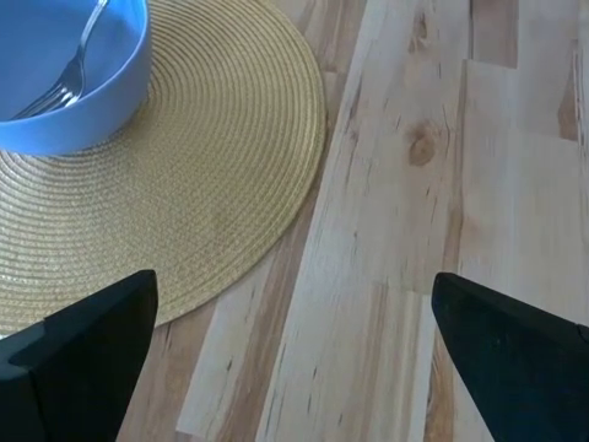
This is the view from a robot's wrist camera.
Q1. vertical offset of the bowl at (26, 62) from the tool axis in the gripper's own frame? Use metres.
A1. It's 0.070 metres up in the gripper's frame.

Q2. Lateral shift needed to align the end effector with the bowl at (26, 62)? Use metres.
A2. Roughly 0.193 metres to the left.

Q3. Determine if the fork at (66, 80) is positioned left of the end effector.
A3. Yes

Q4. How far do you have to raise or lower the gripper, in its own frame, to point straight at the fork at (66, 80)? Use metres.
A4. Go 0.057 metres up.

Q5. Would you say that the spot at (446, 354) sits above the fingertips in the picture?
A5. No.

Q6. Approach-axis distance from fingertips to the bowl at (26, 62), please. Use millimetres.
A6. The bowl at (26, 62): 225 millimetres.

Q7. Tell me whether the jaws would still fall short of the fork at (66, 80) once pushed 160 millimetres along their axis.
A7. Yes

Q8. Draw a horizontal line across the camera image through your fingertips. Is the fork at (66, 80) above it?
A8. Yes.

